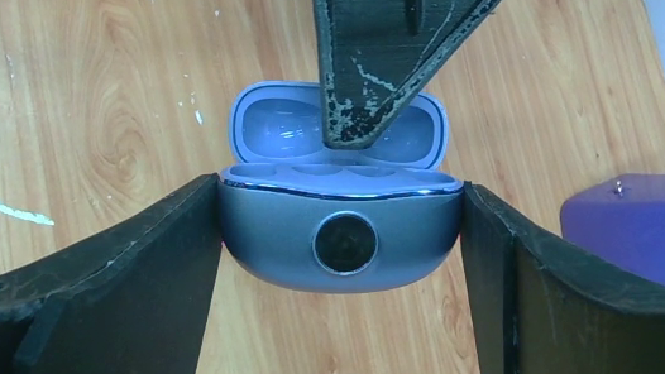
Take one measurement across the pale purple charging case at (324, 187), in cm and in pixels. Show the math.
Physical span: about 5.8 cm
Edge pixels: (221, 178), (459, 201)
Span in pixels = sqrt((459 - 221)^2 + (201 - 178)^2) = 239 px
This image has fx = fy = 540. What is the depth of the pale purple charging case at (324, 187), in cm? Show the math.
Depth = focal length * physical span / span in pixels = 540 * 5.8 / 239 = 13.1 cm
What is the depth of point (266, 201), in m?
0.128
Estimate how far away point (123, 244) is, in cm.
9.5
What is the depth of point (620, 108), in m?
0.530
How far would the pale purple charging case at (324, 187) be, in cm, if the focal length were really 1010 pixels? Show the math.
Depth = focal length * physical span / span in pixels = 1010 * 5.8 / 239 = 24.5 cm
